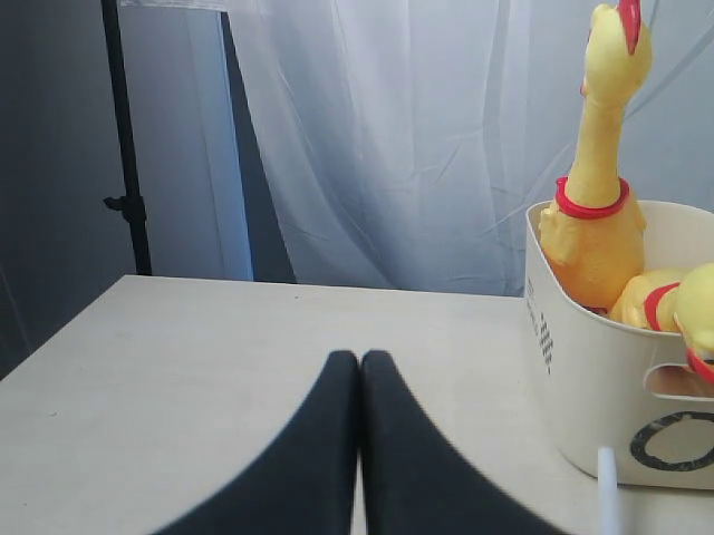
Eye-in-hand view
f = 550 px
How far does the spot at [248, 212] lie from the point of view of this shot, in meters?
~1.051 m
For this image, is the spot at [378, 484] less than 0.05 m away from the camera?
no
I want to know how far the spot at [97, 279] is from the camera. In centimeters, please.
~127.1 cm
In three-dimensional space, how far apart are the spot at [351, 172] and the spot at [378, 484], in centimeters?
~79.0 cm
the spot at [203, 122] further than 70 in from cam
no
